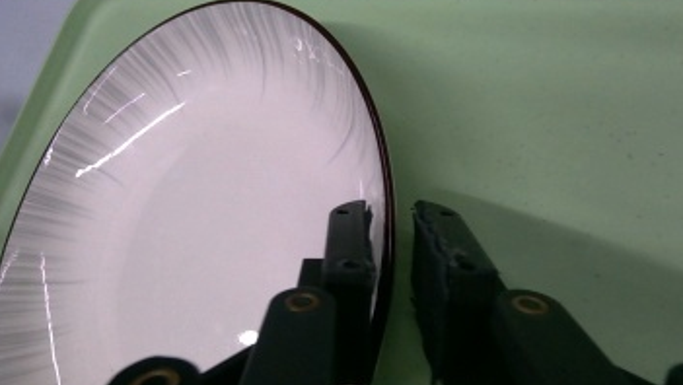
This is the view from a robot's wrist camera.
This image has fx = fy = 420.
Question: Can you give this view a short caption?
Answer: Gripper straddling a plate's edge on a green tray

Question: If I'm looking through this camera, how far away is pixel [174, 294]? Roughly is fine.
Answer: Depth: 16 cm.

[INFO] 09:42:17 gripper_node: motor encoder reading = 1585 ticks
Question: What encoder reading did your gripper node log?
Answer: 1585 ticks

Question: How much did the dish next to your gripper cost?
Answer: I can't tell its price from a photo.

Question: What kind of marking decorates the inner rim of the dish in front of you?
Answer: Thin grey streaks

